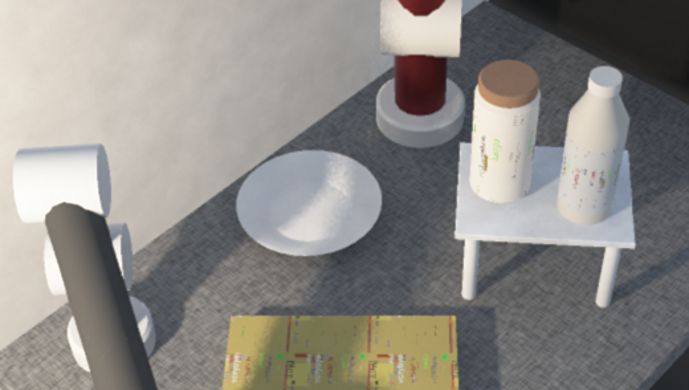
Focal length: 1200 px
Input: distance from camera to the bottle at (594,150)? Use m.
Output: 1.15
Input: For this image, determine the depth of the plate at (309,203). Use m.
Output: 1.41
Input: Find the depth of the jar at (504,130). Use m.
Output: 1.17
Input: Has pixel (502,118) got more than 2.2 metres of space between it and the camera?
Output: No.
